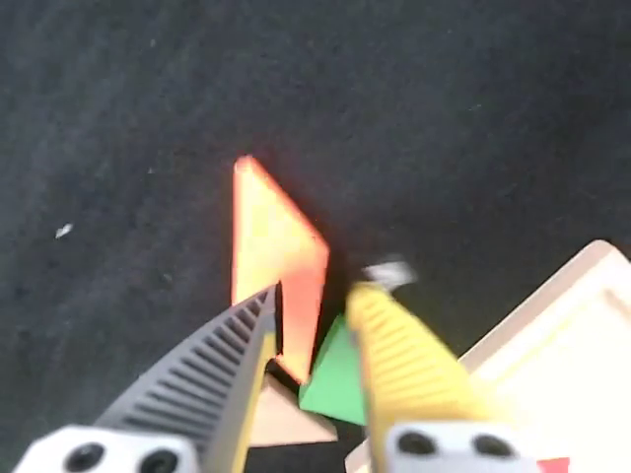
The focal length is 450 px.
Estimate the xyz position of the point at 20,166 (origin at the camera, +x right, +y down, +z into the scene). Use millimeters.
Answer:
(-75, -17, 119)

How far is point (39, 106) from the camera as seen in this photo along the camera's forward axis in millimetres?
114

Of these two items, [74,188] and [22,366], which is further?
[22,366]

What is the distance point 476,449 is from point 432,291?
0.228 feet

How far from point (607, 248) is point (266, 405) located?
4.54 inches

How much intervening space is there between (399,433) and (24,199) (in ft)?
0.366

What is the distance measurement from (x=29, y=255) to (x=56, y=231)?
12 mm

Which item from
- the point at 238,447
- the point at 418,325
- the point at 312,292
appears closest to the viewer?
the point at 238,447

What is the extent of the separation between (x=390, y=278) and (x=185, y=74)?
8.2cm

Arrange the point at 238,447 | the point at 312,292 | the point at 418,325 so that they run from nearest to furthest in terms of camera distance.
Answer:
the point at 238,447
the point at 418,325
the point at 312,292

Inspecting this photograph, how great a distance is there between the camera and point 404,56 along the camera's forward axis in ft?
0.375

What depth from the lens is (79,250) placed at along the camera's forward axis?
12.9 cm

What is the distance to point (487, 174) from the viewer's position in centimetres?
12.7

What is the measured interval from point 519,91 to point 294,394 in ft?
0.377

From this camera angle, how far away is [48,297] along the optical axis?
0.438ft

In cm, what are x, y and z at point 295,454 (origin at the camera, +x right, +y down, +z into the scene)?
(-0.3, 8.1, 16.3)

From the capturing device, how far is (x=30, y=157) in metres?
0.118

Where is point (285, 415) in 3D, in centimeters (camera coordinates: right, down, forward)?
(-0.6, 6.0, 14.7)

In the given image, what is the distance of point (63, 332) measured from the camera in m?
0.138

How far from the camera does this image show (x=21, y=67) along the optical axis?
11.0cm

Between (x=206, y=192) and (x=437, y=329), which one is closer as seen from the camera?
(x=206, y=192)

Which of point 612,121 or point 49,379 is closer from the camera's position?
point 612,121

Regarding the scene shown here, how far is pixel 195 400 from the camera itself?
0.084 m
